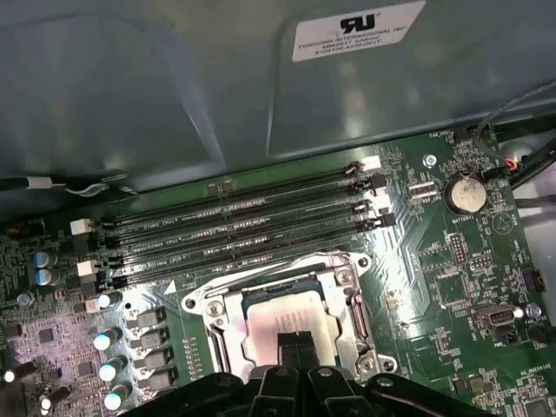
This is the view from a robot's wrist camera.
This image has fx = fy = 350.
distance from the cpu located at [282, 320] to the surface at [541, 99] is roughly 18.7 centimetres
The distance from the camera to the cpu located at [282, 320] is 17.4 centimetres.
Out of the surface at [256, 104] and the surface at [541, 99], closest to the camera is the surface at [256, 104].
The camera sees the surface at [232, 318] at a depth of 17.5 centimetres.
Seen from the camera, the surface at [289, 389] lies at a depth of 9.7 centimetres.
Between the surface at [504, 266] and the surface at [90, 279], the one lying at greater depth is the surface at [504, 266].
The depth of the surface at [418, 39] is 9.3 centimetres.
